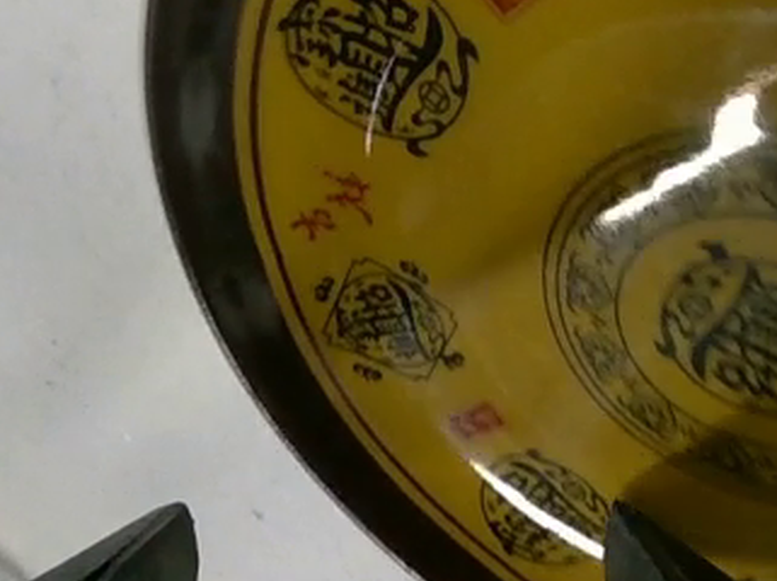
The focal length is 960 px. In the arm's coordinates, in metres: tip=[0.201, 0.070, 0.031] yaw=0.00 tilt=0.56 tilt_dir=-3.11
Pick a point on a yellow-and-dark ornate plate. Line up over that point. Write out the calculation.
Yellow-and-dark ornate plate: at (720, 177)
Spot straight below the gripper: (420, 496)
Offset right in the image ≈ 0.029 m
Offset up in the image ≈ 0.066 m
Image right, in the arm's axes = (cos(yaw), sin(yaw)) = (cos(0.00), sin(0.00)) = (1.000, 0.000)
Image up, in the arm's axes = (-sin(yaw), cos(yaw)) = (0.000, 1.000)
Move = offset right × image right + offset up × image up = 0.029 × (1.000, 0.000) + 0.066 × (0.000, 1.000) = (0.029, 0.066) m
Target = tip + move = (0.201, 0.070) + (0.029, 0.066) = (0.230, 0.136) m
Distance to move = √(0.029² + 0.066²) = 0.072 m
Lined up to begin with (within 0.02 m)? 0.072 ≥ 0.02, so no
